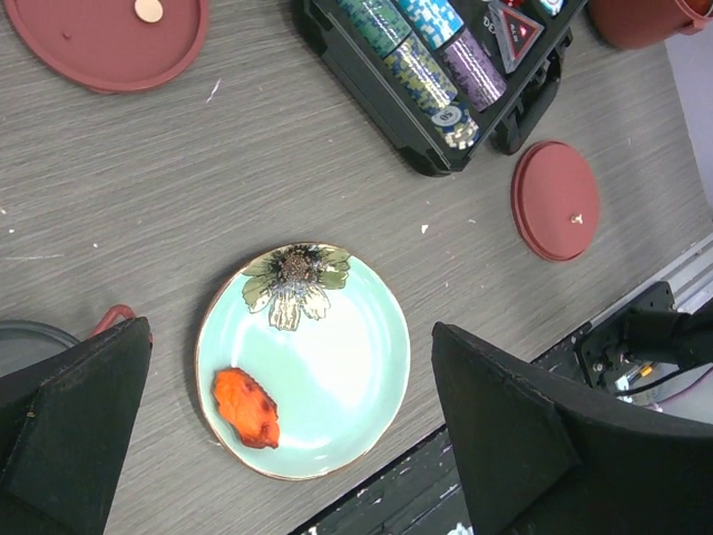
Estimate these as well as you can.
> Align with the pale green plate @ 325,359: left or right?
right
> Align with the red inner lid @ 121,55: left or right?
left
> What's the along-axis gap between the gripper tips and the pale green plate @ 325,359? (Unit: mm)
132mm
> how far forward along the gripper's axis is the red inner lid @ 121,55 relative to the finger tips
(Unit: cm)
27.8cm
